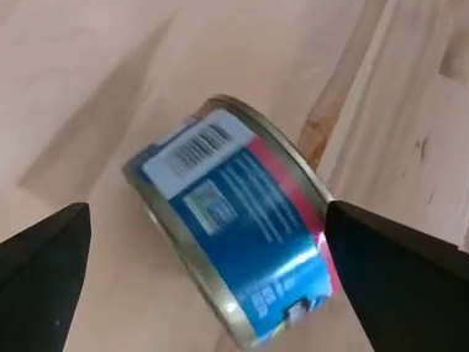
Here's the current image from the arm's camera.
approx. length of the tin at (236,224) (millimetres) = 67
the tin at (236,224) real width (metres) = 0.045
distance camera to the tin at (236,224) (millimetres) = 110
